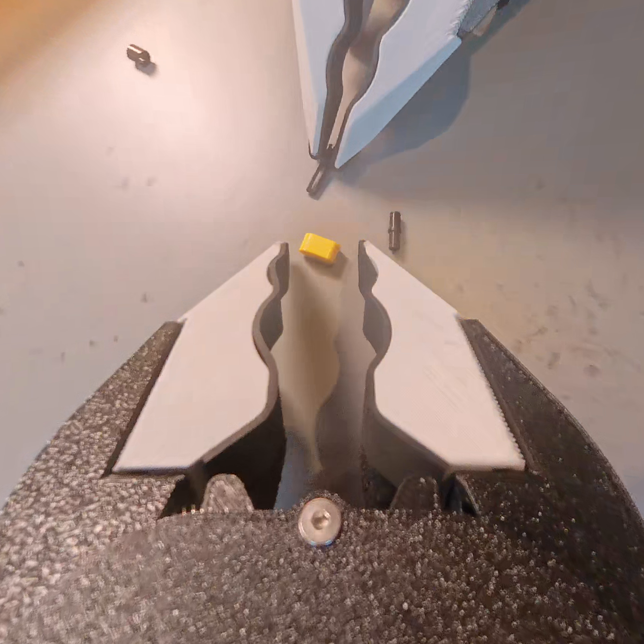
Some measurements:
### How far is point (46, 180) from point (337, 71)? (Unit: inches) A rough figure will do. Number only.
6

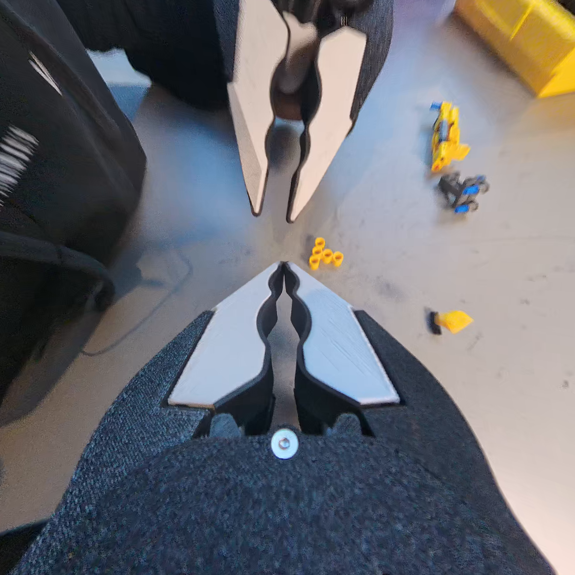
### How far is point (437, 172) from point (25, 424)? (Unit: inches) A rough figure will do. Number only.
14

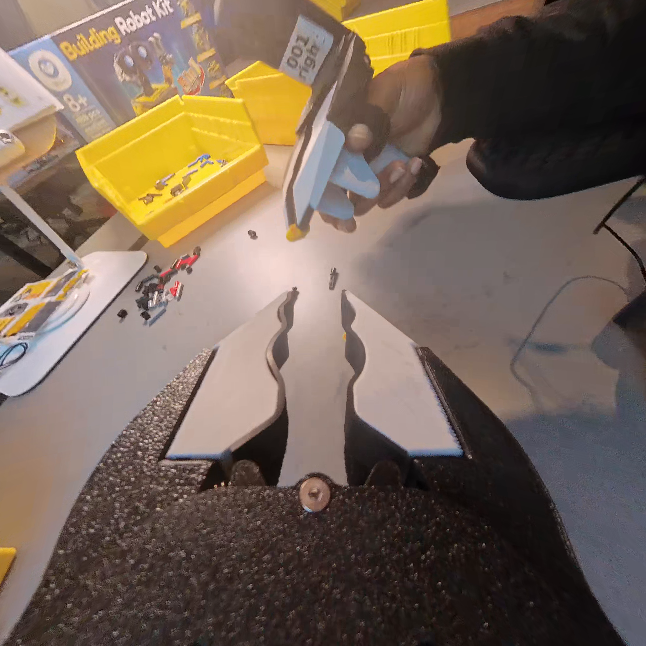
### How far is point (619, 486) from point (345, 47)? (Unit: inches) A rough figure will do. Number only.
12

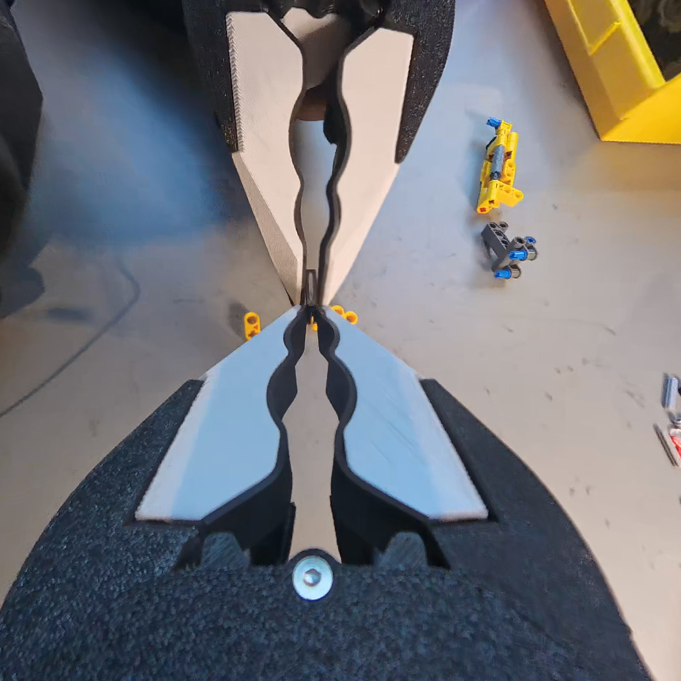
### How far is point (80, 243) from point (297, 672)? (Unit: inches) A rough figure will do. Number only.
8

